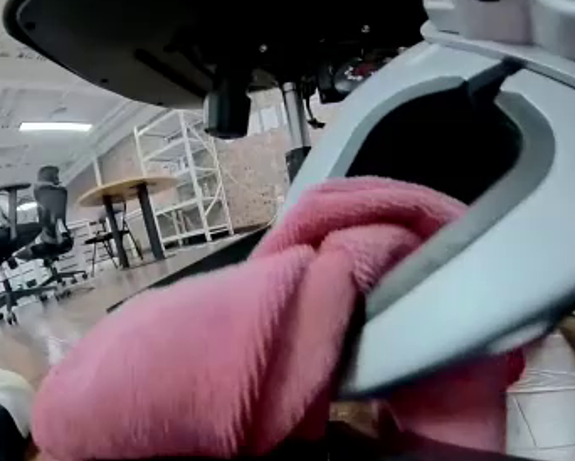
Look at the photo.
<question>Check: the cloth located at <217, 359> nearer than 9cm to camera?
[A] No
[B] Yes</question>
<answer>[B]</answer>
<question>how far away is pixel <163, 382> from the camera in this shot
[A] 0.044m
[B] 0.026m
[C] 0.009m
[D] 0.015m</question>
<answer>[A]</answer>
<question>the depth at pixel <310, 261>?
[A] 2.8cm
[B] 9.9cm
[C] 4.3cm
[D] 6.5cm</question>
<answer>[D]</answer>
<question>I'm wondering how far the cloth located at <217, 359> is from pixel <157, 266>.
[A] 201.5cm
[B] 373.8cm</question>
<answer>[A]</answer>
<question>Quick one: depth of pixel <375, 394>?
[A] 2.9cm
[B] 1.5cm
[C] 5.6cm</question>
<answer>[C]</answer>
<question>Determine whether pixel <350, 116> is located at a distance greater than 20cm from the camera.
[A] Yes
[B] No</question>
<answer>[B]</answer>
